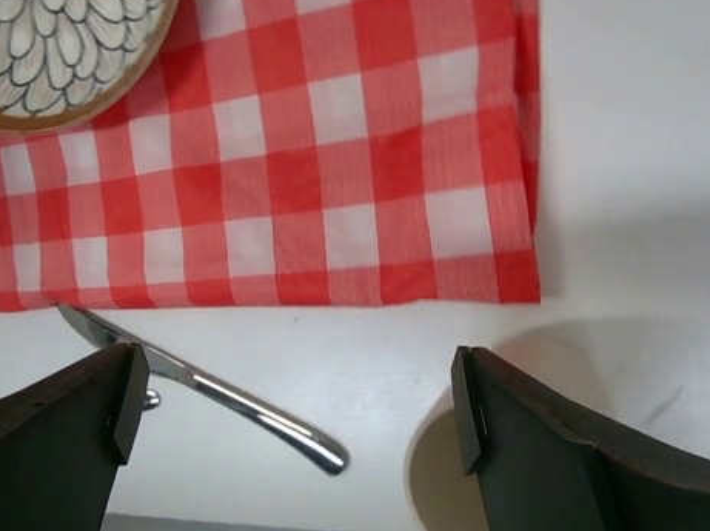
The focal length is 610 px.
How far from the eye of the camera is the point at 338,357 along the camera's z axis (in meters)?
0.339

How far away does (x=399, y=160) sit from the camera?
295mm

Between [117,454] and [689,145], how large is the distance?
0.824 ft

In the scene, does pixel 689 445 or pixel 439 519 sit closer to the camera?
pixel 439 519

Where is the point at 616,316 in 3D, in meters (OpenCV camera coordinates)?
(0.121, 0.024, 0.285)

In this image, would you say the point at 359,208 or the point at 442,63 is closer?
the point at 442,63

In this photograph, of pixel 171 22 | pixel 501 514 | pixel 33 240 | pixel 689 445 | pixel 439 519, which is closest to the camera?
pixel 501 514

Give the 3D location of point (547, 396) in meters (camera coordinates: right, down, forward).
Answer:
(0.034, 0.024, 0.110)

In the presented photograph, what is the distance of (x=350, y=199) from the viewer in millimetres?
308

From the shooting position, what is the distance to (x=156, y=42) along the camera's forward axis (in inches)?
12.27

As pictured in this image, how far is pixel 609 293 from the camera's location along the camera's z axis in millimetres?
285

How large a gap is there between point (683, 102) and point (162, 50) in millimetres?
259

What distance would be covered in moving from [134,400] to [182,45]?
23.8 centimetres

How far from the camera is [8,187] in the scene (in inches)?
15.21

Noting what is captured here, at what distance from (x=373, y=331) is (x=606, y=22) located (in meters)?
0.181

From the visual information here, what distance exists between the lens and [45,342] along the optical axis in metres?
0.416

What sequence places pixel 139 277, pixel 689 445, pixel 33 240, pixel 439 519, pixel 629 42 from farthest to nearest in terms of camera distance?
pixel 33 240 > pixel 139 277 > pixel 689 445 > pixel 629 42 > pixel 439 519

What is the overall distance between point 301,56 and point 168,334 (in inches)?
7.43

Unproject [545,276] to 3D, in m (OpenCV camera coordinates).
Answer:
(0.090, 0.005, 0.292)

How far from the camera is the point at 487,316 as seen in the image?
306 mm

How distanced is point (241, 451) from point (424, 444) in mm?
190

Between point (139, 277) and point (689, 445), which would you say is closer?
point (689, 445)

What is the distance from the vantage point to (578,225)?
0.283 meters
